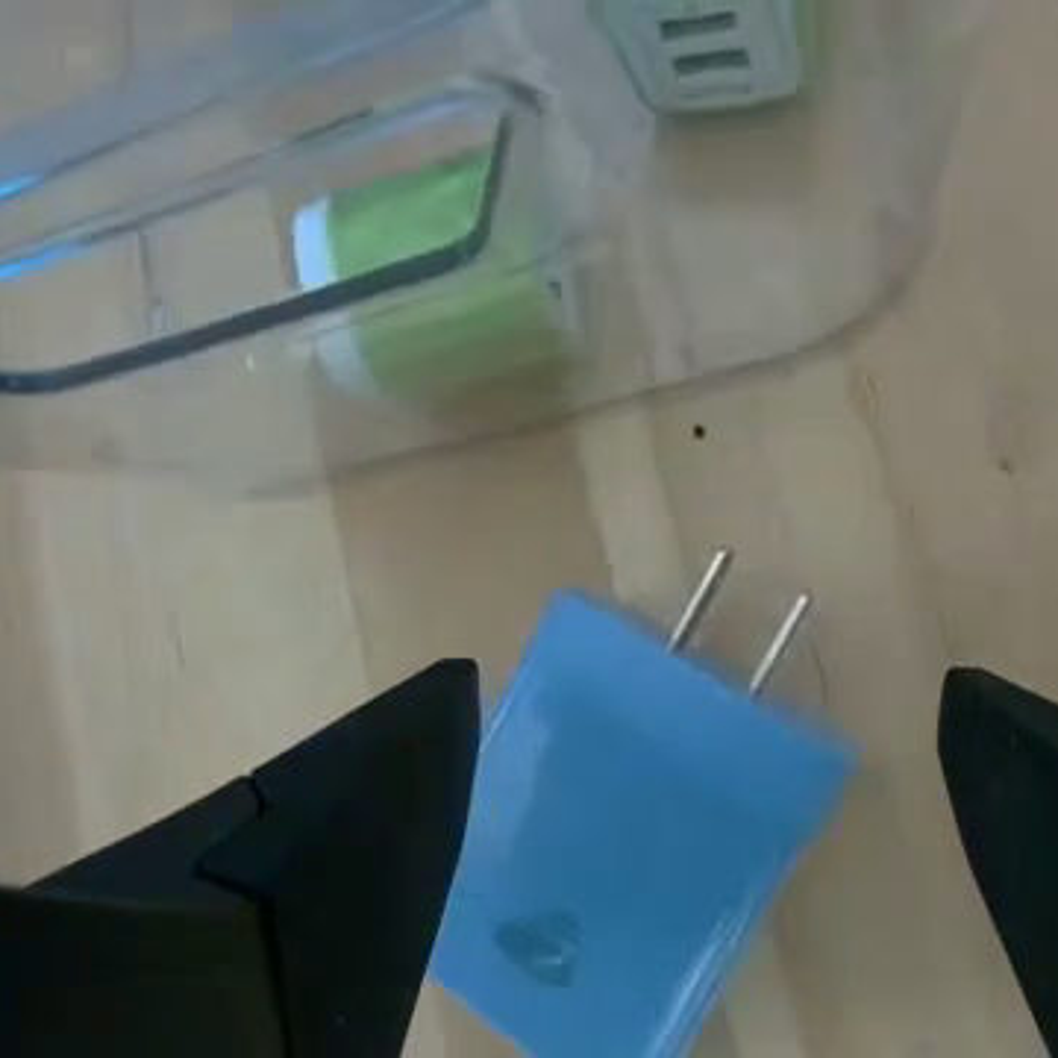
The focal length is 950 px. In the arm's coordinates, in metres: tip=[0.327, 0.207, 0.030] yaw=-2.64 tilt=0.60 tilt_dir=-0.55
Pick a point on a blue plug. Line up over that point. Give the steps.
Blue plug: at (656, 789)
Going straight down, the gripper lands at: (731, 703)
Error right in the image ≈ -0.011 m
Error up in the image ≈ -0.011 m
Image right, in the arm's axes = (cos(yaw), sin(yaw)) = (cos(-2.64), sin(-2.64)) = (-0.877, -0.481)
Image up, in the arm's axes = (-sin(yaw), cos(yaw)) = (0.481, -0.877)
Move = error right · image right + error up · image up = -0.011 · (-0.877, -0.481) + (-0.011) · (0.481, -0.877) = (0.004, 0.015) m
Goal = tip + move = (0.327, 0.207) + (0.004, 0.015) = (0.331, 0.222) m
Distance to move = √(0.004² + 0.015²) = 0.016 m
Lined up already (within 0.02 m)? 0.016 < 0.02, so yes
